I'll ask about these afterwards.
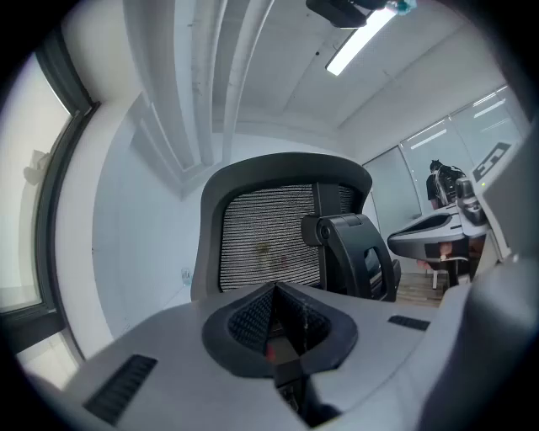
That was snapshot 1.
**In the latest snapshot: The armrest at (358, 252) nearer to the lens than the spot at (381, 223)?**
yes

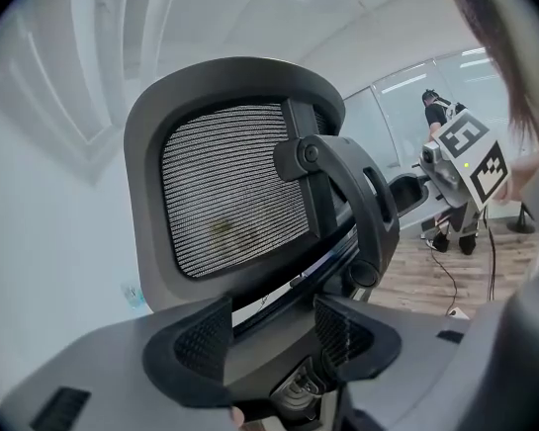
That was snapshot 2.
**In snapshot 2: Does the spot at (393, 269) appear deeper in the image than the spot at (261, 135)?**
yes

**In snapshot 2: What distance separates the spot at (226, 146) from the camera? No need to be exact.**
10cm

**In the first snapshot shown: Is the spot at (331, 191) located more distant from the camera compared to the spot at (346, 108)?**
no

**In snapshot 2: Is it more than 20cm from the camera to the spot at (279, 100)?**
no

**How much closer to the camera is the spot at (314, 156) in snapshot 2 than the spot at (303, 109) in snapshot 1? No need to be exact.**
161cm

